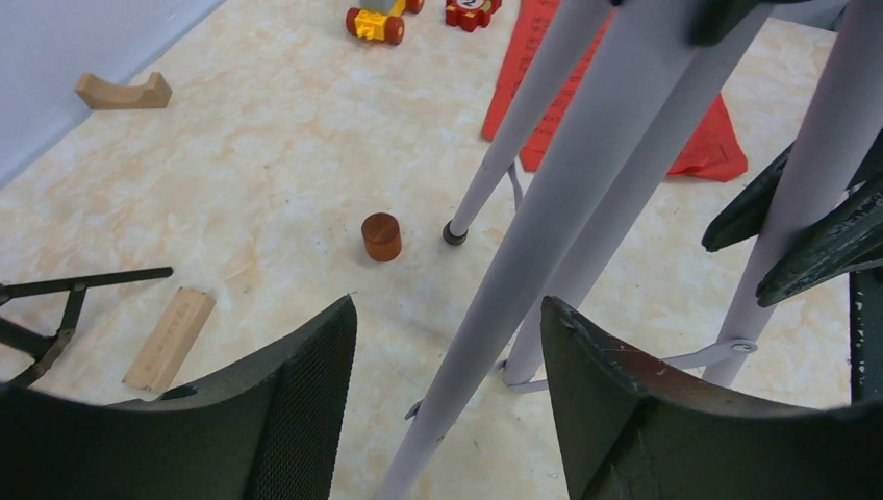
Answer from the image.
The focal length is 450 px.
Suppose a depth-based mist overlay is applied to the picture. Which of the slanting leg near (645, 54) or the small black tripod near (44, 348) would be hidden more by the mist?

the small black tripod

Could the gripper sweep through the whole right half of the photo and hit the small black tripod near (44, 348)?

no

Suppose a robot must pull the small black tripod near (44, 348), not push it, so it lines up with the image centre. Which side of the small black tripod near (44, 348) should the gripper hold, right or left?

right

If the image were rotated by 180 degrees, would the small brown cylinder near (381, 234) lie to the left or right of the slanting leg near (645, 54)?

right

